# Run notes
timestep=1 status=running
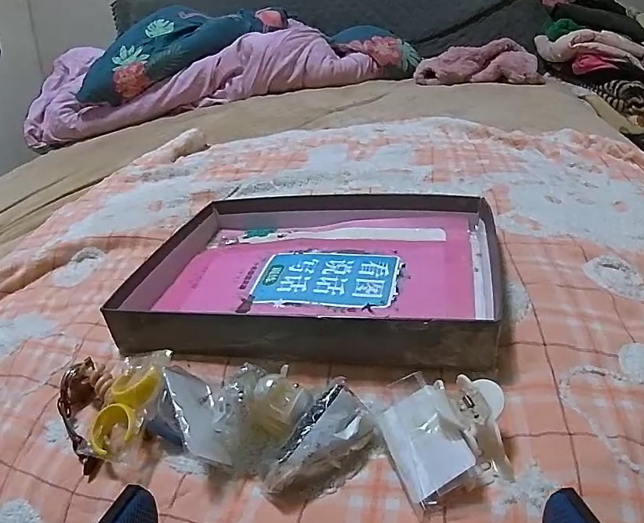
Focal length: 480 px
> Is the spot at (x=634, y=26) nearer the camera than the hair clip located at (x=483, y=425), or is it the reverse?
The hair clip located at (x=483, y=425)
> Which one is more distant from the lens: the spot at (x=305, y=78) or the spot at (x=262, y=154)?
The spot at (x=305, y=78)
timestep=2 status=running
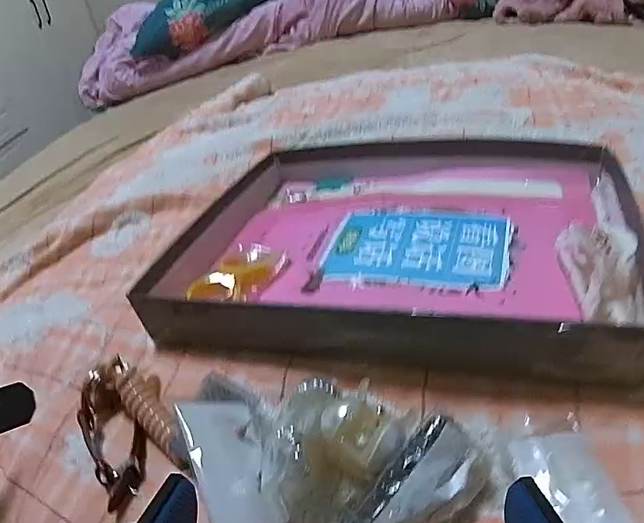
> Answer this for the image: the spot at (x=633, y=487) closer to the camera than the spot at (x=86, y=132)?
Yes
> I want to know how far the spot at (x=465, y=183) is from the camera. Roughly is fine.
Roughly 0.4 meters
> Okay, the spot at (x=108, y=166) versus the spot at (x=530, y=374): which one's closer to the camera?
The spot at (x=530, y=374)
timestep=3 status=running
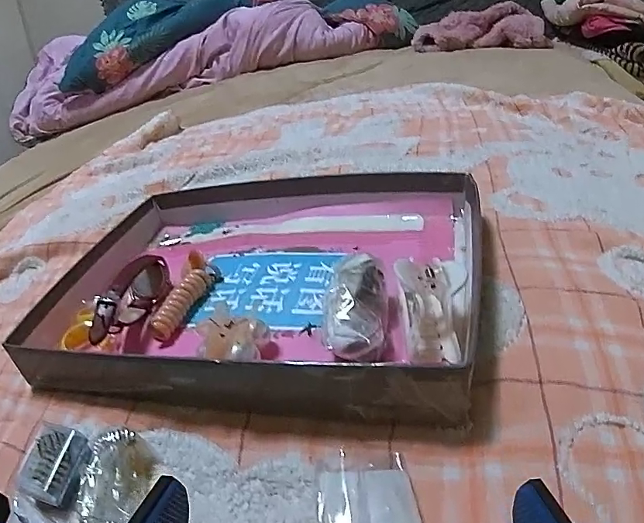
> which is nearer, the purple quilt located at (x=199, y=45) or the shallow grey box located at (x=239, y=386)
The shallow grey box
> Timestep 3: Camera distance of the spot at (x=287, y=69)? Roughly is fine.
Roughly 1.4 meters
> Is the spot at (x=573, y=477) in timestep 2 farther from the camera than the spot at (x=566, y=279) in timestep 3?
No
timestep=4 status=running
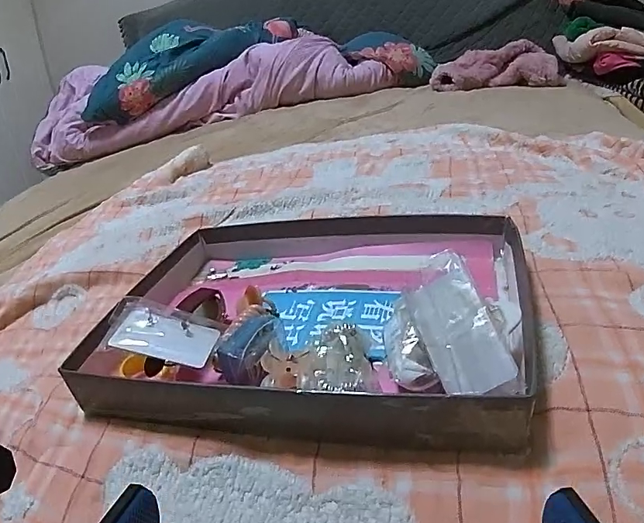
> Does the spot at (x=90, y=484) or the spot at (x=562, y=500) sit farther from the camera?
The spot at (x=90, y=484)
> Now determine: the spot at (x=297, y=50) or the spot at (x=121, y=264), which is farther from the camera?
The spot at (x=297, y=50)
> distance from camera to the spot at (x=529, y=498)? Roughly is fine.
Roughly 0.2 meters
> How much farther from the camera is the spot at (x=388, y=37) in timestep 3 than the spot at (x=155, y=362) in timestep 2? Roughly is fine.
1.2 meters
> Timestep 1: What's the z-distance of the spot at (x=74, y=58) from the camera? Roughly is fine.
Roughly 1.7 meters
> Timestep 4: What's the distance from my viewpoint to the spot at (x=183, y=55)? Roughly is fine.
Roughly 1.5 meters
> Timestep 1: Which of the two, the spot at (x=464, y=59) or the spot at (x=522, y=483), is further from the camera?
The spot at (x=464, y=59)
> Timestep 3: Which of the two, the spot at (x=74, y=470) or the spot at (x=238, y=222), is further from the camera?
The spot at (x=238, y=222)
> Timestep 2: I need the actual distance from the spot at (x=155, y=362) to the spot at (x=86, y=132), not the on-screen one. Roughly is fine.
Roughly 1.3 meters
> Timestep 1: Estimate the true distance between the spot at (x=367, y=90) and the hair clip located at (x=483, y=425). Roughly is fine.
Roughly 1.3 meters
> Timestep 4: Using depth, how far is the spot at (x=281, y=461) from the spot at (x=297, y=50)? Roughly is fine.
Roughly 1.5 meters
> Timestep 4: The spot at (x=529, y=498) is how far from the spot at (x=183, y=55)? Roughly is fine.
Roughly 1.7 meters
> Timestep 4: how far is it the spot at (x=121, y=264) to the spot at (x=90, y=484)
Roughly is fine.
Roughly 0.3 meters
